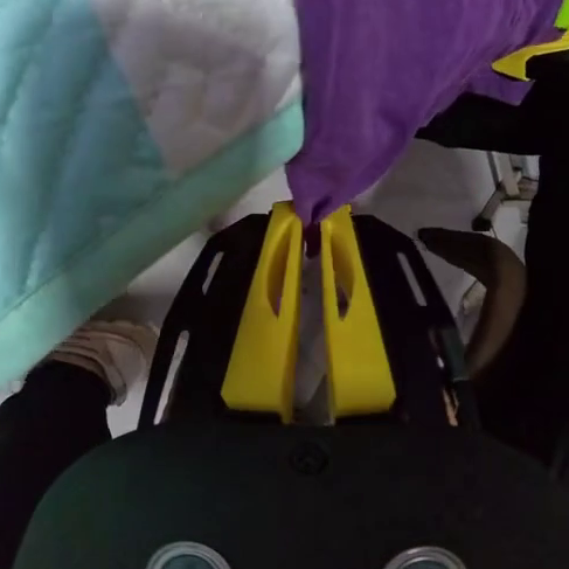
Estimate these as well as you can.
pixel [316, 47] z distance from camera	7.1 centimeters
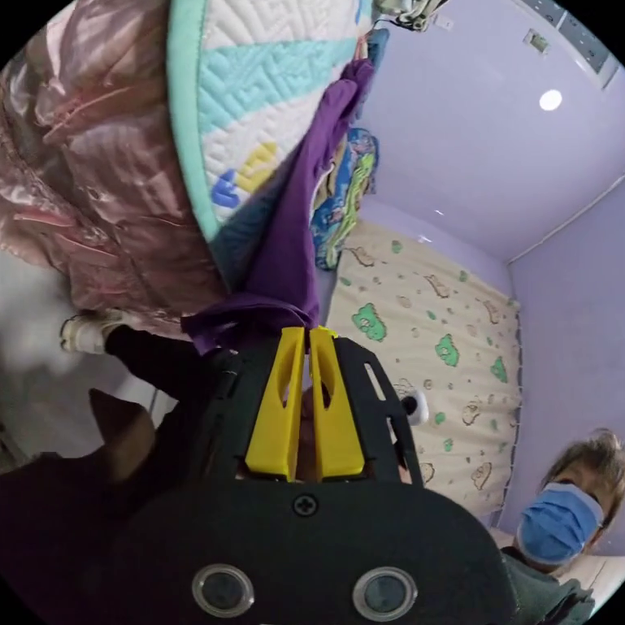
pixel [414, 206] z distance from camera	177.3 centimeters
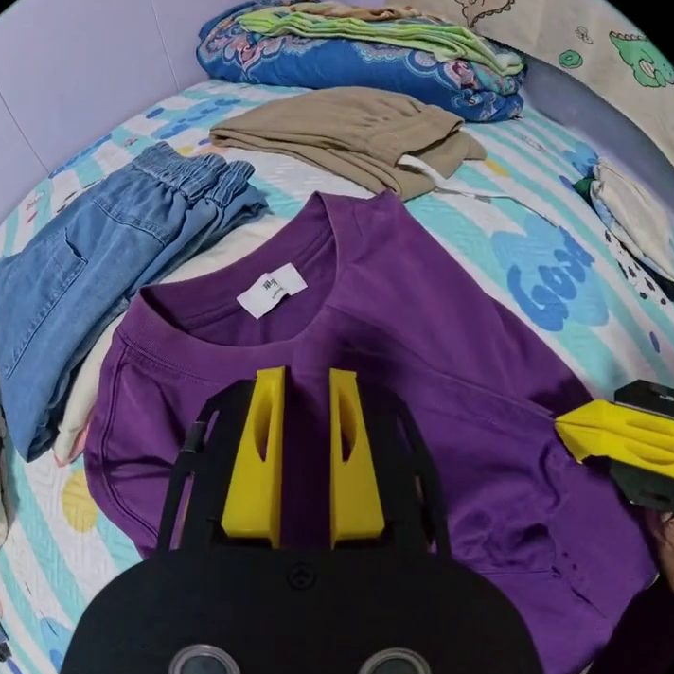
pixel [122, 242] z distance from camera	15.6 centimeters
